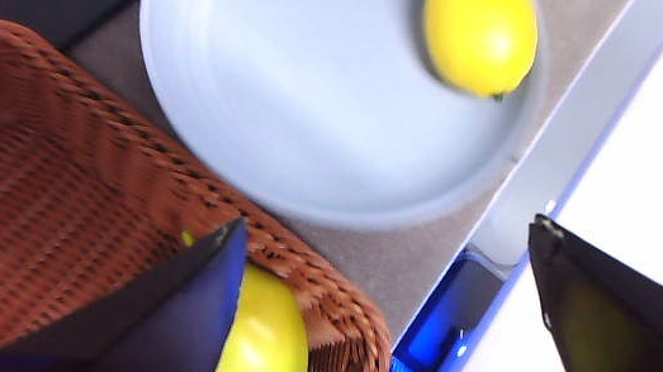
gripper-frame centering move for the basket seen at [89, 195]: left by 174 millimetres, down by 87 millimetres
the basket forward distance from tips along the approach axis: 184 millimetres
